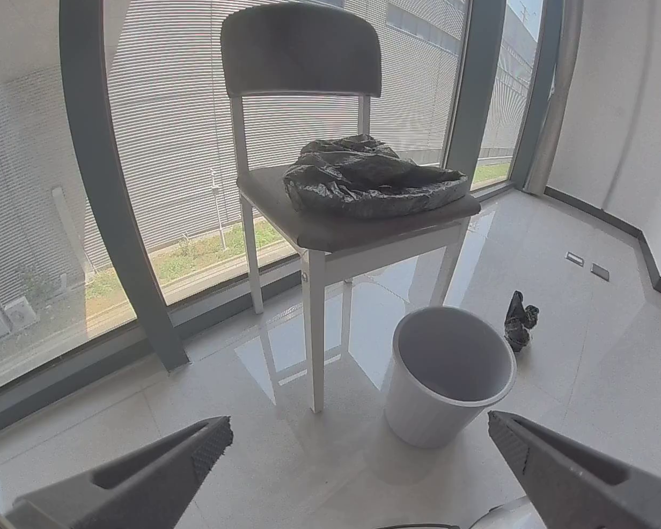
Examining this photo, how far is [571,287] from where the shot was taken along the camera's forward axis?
1.025 meters

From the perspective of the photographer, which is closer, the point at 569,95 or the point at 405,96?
the point at 405,96

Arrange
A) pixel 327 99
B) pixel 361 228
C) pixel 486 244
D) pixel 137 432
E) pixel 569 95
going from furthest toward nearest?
pixel 569 95
pixel 486 244
pixel 327 99
pixel 137 432
pixel 361 228

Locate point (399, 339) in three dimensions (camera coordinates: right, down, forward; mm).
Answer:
(131, 142, 506)

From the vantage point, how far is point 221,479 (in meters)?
0.434

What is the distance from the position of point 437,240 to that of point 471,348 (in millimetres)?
240

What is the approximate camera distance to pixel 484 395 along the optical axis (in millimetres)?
457

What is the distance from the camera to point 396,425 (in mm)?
507

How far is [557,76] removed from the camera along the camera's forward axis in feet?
5.534

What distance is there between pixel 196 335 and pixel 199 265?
0.204 m

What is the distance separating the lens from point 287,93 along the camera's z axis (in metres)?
0.559

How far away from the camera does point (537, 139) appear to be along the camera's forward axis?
6.730 feet

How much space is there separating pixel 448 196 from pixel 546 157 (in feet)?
8.356

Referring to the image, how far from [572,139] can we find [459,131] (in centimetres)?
182.0

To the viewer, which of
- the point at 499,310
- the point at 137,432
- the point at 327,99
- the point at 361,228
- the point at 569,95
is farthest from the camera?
the point at 569,95

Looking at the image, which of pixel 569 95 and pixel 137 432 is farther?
pixel 569 95

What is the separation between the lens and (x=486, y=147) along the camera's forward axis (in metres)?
1.750

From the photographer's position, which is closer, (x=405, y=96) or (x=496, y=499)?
(x=496, y=499)

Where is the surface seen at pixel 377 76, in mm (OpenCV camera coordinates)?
(115, -491, 643)

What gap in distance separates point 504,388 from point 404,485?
28.3cm

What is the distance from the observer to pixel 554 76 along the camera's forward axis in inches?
67.52

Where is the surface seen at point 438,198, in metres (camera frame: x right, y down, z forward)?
(0.173, -0.108, 0.425)

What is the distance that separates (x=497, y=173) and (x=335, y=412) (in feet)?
7.735
